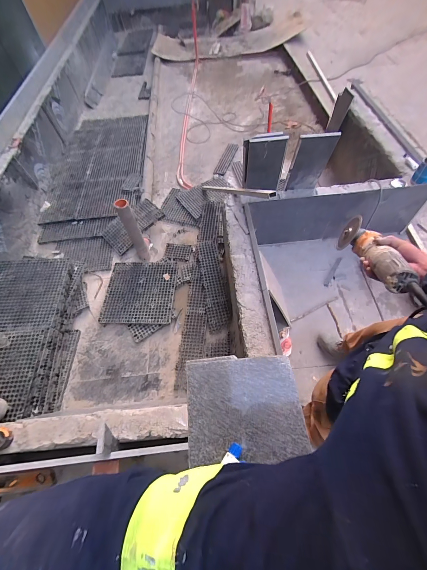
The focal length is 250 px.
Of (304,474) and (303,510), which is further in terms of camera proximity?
(304,474)

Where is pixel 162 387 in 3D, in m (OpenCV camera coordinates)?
(-0.296, 0.600, 1.465)

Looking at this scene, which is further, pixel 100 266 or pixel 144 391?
pixel 100 266

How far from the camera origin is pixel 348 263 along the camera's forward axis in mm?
1556

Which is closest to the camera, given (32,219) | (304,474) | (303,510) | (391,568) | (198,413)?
(391,568)

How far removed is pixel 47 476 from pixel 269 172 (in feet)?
5.84

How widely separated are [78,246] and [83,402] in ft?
3.91

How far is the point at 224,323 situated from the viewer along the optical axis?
1.61m

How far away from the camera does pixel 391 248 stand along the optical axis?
529 millimetres

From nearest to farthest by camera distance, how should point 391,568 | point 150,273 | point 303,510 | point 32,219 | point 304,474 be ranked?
point 391,568, point 303,510, point 304,474, point 150,273, point 32,219

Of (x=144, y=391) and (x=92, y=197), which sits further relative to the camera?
(x=92, y=197)

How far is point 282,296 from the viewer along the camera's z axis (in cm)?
148.8

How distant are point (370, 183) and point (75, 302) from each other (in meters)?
1.96

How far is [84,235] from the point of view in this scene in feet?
6.65

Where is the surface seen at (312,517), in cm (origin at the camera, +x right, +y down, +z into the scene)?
(5.6, 13.1, 14.1)

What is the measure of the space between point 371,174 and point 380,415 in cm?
190.9

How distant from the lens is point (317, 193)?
4.715 feet

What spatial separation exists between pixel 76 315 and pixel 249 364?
5.336 feet

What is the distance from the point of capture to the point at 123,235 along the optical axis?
197.4 centimetres

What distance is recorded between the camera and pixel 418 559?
0.10 meters

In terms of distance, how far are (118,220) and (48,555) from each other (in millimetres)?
2014

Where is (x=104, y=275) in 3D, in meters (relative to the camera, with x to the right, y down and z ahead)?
(-0.828, -0.073, 1.892)

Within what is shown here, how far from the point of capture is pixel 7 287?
1.54m
